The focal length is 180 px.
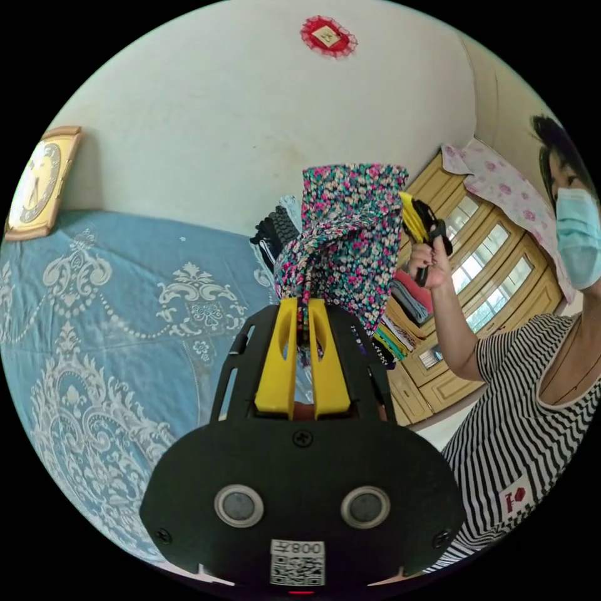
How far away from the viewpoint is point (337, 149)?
75.9 cm

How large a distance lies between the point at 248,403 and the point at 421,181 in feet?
7.002

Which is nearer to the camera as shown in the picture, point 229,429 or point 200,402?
point 229,429

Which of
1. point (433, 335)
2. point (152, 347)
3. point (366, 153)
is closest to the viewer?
point (152, 347)

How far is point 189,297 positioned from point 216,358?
0.684ft

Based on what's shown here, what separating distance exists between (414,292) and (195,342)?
1.264 m

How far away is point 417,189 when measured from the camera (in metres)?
1.304

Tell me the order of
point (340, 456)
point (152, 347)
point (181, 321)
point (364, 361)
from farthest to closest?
point (181, 321)
point (152, 347)
point (364, 361)
point (340, 456)

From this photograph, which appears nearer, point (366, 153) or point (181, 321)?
point (181, 321)

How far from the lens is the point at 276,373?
7.3 cm

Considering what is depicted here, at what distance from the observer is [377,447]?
4.2 cm

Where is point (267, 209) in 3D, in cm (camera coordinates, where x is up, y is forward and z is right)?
(52.9, 87.9, -19.3)

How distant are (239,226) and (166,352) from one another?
0.759 meters

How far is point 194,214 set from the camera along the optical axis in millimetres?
662

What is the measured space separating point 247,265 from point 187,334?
0.447 meters

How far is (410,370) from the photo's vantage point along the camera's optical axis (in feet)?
4.930

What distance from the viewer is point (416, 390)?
1.469 m

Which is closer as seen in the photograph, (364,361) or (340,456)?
(340,456)

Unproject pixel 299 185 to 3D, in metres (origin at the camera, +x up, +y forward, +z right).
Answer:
(0.669, 0.855, -0.014)

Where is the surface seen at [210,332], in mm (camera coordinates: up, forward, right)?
(-75, 441, -250)

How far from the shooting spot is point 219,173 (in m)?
0.582

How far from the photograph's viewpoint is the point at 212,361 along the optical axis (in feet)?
1.288

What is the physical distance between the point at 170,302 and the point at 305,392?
0.470 m
